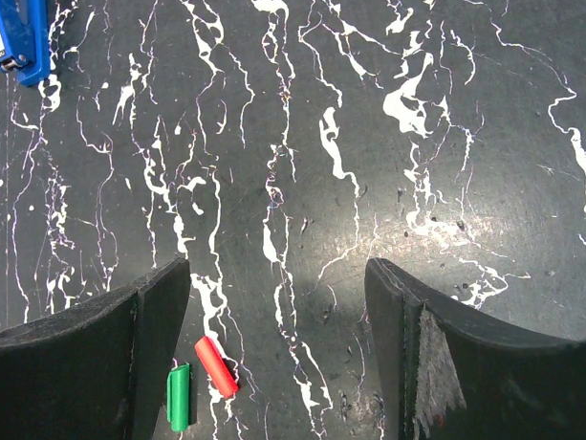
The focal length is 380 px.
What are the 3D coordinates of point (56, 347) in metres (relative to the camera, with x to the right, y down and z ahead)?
(-0.040, 0.022, 0.064)

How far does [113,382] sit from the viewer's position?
8.4cm

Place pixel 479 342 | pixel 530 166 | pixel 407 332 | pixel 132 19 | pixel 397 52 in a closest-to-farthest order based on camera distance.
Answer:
pixel 479 342, pixel 407 332, pixel 530 166, pixel 397 52, pixel 132 19

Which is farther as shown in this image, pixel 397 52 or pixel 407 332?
pixel 397 52

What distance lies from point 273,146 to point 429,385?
215 millimetres

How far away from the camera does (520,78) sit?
0.232 metres

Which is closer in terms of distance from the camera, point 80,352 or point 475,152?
point 80,352

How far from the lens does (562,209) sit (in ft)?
0.704

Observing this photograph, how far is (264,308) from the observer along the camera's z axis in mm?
257

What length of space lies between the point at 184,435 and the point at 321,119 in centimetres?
24.1

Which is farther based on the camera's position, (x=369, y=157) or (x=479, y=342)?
(x=369, y=157)

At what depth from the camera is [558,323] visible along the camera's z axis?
0.207 m

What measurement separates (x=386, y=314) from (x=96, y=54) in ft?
1.147

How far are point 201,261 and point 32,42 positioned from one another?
0.875 feet

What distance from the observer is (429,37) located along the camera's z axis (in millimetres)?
252

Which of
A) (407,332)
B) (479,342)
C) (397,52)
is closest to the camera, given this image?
(479,342)

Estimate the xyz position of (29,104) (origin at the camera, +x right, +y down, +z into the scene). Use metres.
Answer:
(-0.246, -0.107, 0.351)

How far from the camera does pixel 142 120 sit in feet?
1.019

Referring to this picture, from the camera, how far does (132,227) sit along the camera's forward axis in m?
0.297

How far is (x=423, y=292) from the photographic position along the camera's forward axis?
102 mm

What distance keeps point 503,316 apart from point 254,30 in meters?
0.266

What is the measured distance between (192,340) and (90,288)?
0.101m

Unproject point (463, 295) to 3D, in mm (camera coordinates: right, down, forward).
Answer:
(102, 45, 223)
